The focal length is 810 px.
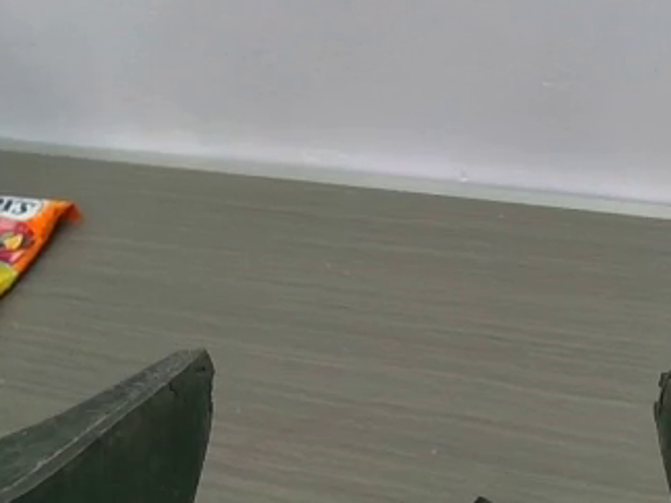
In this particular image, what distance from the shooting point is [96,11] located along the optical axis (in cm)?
81.5

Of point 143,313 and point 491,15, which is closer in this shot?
point 491,15

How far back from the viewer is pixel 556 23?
2.072 ft

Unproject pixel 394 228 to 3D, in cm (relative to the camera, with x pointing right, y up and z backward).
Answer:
(5.4, 2.0, -72.7)

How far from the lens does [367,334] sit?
0.64m

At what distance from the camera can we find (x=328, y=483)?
553 mm

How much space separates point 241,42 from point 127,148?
0.23 m

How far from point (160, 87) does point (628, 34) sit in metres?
0.47

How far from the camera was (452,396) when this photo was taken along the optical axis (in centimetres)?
58.3

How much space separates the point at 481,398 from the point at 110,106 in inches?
21.16

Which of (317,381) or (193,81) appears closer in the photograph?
(317,381)

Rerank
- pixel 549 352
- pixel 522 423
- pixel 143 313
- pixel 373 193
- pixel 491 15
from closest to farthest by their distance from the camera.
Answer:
pixel 522 423 → pixel 549 352 → pixel 491 15 → pixel 143 313 → pixel 373 193

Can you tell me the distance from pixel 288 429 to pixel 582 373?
21.8cm

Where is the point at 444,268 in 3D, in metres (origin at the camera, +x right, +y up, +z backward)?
(0.092, -0.014, -0.679)

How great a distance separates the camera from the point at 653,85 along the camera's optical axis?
0.63 meters

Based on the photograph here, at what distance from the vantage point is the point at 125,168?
0.88 metres

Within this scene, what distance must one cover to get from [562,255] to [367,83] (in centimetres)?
23.7

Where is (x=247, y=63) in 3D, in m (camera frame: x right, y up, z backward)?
(-0.080, 0.177, -0.785)

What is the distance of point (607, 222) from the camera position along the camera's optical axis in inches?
26.66

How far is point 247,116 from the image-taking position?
2.728ft

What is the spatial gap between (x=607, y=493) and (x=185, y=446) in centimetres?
42.9

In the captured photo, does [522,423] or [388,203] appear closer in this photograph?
[522,423]

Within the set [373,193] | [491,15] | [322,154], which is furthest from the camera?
[322,154]
